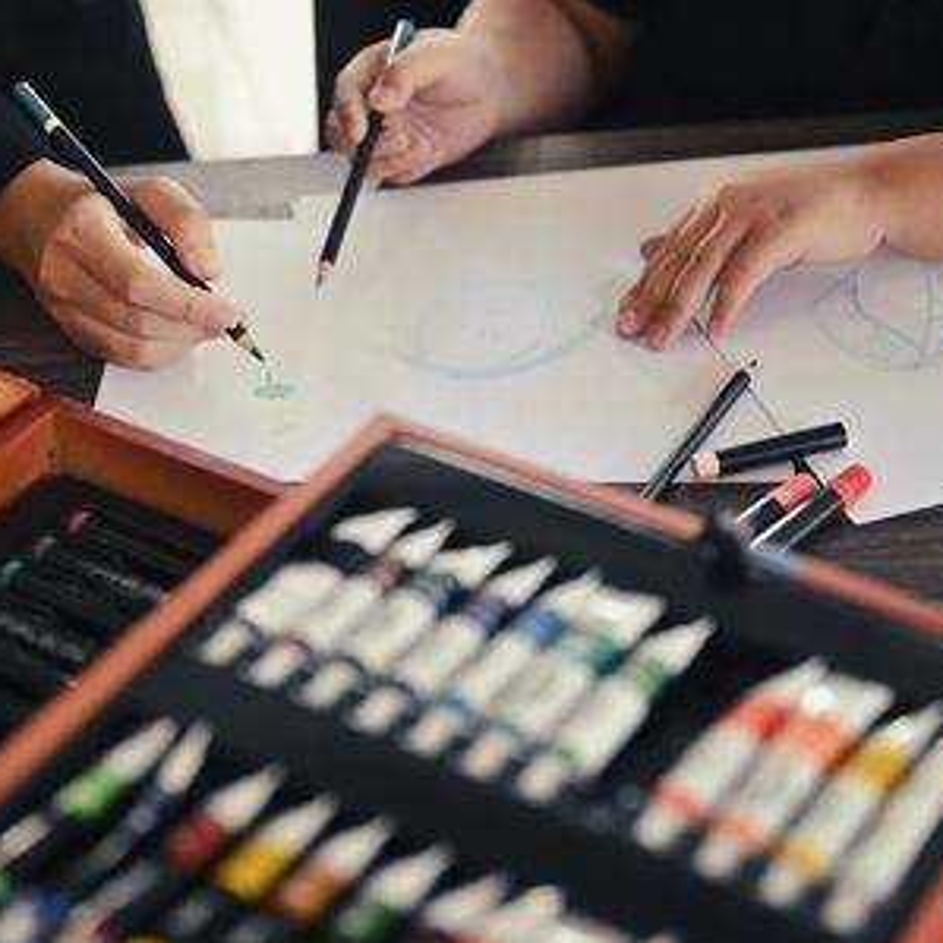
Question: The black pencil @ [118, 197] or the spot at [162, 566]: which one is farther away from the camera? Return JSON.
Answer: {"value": "black pencil @ [118, 197]"}

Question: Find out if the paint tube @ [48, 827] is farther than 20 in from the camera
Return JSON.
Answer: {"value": true}

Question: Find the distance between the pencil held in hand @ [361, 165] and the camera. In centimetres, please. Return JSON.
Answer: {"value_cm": 141.5}

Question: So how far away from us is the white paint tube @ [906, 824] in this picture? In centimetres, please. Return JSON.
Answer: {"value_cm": 88.5}

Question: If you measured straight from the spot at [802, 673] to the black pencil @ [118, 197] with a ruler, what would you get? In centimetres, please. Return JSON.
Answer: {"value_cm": 50.7}

